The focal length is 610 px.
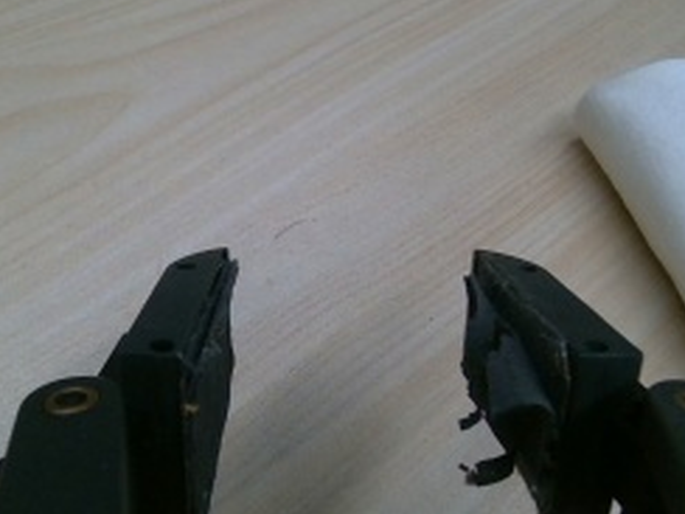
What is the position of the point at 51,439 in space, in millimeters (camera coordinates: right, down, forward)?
(-29, 19, 59)

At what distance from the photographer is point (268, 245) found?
14.5cm

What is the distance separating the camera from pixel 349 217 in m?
0.153

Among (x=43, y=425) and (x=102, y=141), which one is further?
(x=102, y=141)

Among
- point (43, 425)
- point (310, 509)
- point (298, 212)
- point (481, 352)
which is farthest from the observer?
point (298, 212)

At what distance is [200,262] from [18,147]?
0.085 meters

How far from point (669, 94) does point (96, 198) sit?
14.2 centimetres

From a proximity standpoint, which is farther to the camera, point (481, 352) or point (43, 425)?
point (481, 352)

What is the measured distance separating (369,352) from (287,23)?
11.0 cm

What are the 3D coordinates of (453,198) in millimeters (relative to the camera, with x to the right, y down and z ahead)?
(29, -15, 162)

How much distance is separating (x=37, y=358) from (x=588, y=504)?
103 mm

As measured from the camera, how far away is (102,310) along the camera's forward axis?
5.06 inches

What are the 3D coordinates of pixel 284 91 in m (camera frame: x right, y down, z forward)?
(-0.017, -0.047, 0.173)

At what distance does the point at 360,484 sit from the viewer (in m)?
0.119

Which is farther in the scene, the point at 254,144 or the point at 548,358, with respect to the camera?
the point at 254,144

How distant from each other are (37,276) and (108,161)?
3.5 centimetres

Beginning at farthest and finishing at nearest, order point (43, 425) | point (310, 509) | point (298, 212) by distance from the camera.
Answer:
point (298, 212) → point (310, 509) → point (43, 425)

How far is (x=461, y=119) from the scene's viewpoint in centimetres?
17.9

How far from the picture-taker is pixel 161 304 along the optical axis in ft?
0.263

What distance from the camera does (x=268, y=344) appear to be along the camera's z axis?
131 mm

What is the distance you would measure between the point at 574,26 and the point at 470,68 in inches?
1.89

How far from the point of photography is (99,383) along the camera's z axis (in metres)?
0.068

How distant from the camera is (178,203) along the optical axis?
5.77 inches
